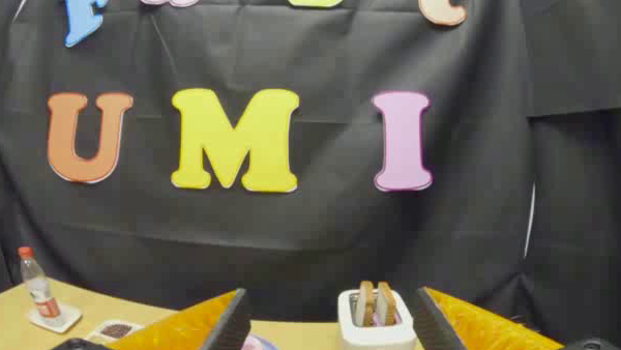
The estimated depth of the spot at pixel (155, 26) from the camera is 87 cm.
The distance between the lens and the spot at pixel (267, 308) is 88 cm.
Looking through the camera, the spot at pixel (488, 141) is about 85 cm away.
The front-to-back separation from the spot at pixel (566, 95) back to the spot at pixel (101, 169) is 19 cm.
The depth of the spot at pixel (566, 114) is 68 cm.
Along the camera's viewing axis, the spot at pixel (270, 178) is 89 cm out.
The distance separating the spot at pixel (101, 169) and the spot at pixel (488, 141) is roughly 113 cm.
